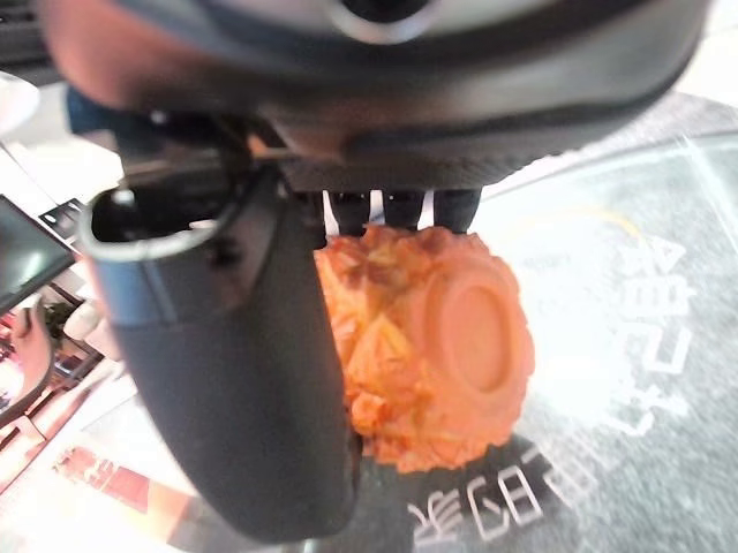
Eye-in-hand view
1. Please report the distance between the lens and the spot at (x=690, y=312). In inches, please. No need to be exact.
4 in
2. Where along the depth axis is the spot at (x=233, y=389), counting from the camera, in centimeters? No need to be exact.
5 cm
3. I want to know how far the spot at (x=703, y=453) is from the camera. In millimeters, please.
75 mm
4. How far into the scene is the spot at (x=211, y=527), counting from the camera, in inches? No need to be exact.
6 in
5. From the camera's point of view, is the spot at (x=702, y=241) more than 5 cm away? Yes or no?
yes
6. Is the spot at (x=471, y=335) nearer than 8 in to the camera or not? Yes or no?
yes
